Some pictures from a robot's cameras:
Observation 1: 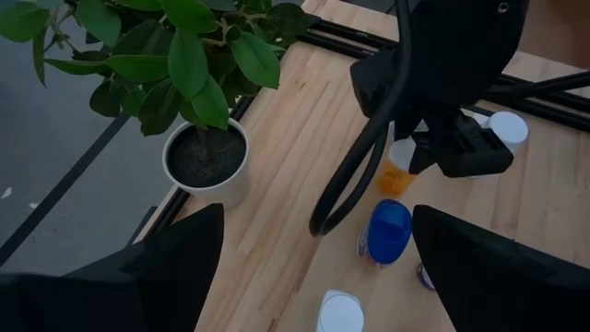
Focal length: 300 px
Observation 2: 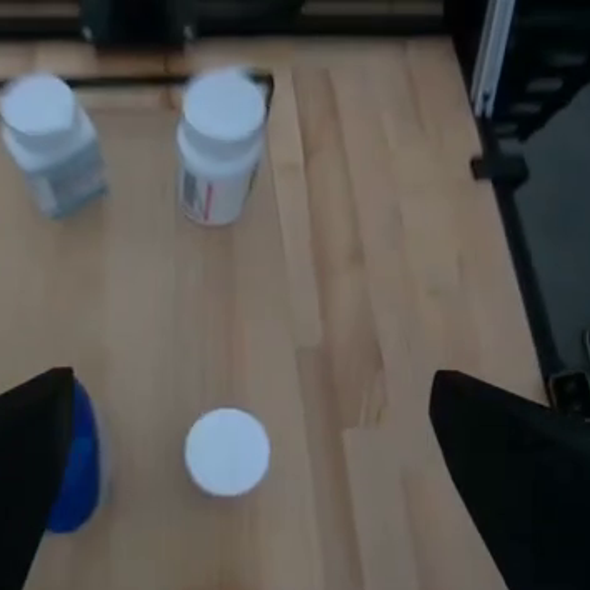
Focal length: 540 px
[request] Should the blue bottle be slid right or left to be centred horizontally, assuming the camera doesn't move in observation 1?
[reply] Left.
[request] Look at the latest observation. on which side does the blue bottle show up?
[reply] Left.
